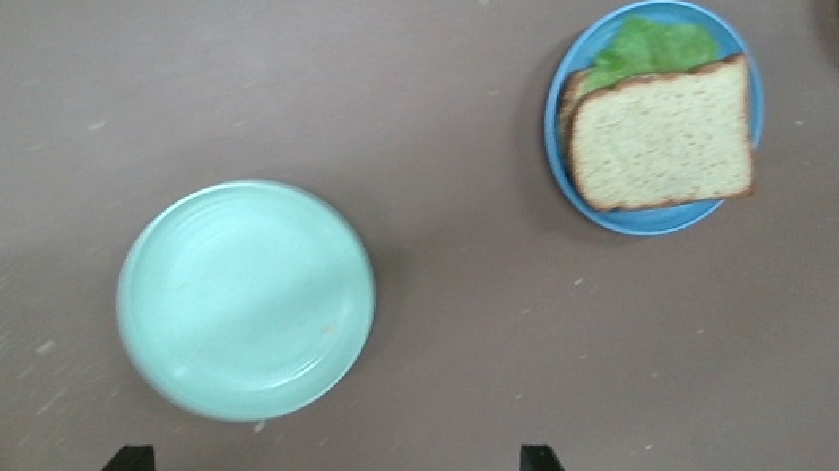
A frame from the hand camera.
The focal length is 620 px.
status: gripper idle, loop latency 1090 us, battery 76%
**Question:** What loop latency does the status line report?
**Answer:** 1090 us

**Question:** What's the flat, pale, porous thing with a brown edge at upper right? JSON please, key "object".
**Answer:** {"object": "slice of bread"}

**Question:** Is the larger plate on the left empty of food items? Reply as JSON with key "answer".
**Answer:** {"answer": "yes"}

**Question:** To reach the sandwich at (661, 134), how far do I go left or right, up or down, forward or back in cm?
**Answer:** 23.8 to the right, 10.6 up, 34.3 forward

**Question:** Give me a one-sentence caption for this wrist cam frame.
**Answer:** A sandwich on a blue plate and an empty mint-green plate sit on a brownish-grey surface.

